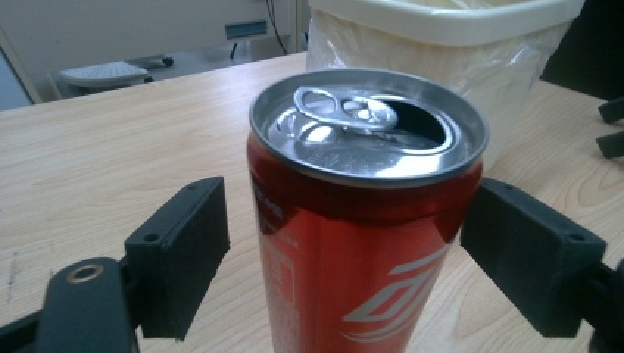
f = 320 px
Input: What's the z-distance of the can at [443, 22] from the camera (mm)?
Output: Close to 169 millimetres.
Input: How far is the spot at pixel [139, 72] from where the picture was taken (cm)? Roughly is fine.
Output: Close to 183 centimetres.
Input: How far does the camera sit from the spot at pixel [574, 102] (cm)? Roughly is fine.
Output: Approximately 45 centimetres.
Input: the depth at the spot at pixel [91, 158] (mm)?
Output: Maybe 318 millimetres.
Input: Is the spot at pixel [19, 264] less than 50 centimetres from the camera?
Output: yes
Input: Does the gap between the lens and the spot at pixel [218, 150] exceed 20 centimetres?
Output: yes
